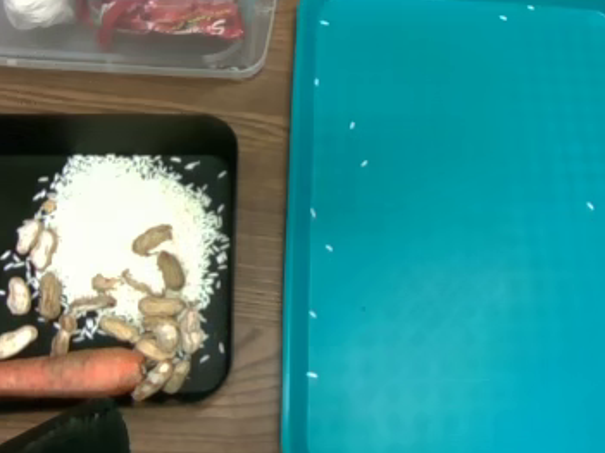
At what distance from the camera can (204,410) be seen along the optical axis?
362 mm

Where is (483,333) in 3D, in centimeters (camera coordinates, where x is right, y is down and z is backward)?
(12.4, 7.3, -37.0)

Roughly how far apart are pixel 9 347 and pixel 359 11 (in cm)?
34.9

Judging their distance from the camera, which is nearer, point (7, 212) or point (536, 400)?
point (536, 400)

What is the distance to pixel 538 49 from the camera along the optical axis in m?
0.45

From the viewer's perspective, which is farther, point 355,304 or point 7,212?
point 7,212

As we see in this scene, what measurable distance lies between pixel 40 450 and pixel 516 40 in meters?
0.47

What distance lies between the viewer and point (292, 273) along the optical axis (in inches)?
14.88

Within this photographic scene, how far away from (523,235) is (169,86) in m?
0.29

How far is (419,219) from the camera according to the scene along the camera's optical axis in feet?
1.31

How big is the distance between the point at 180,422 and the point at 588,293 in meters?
0.29

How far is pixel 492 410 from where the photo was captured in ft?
1.16

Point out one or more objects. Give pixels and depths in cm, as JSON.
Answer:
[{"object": "orange carrot", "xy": [31, 376], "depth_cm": 34.8}]

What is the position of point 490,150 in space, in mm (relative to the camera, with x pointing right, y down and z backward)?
(145, -59, -417)

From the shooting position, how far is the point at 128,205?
0.40 m

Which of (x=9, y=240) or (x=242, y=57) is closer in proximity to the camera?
(x=9, y=240)

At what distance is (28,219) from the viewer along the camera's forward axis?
0.40 metres

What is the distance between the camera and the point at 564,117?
0.43m
